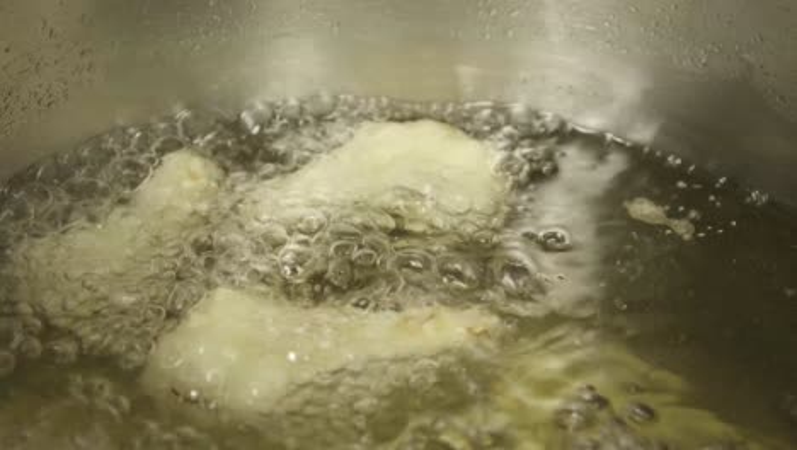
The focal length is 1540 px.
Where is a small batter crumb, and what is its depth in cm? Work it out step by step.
Location: (658, 217)
Edges: (625, 201), (693, 234)
Apparent span = √((693 - 625)² + (234 - 201)²) = 76 px
Real span ≈ 2.1 cm
Depth = focal length · real span / apparent span = 1540 · 2.1 / 76 = 42.6 cm
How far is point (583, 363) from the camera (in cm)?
39.0
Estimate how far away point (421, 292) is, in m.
0.403
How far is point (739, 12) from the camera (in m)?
0.424
